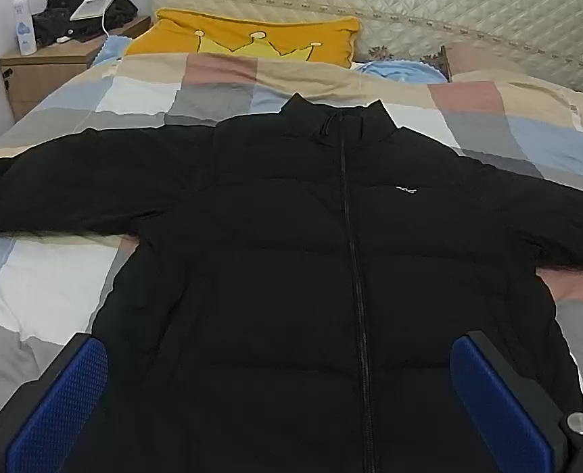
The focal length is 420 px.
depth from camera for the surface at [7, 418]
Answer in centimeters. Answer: approx. 6.6 centimeters
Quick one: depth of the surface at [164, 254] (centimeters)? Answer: approx. 38.4 centimeters
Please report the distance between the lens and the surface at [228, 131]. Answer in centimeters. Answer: approx. 64.8 centimeters
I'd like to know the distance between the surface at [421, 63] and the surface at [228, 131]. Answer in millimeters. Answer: approx. 663 millimeters
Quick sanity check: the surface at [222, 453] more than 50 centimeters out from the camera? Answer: no
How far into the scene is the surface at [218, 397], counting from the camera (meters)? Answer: approx. 0.303 meters
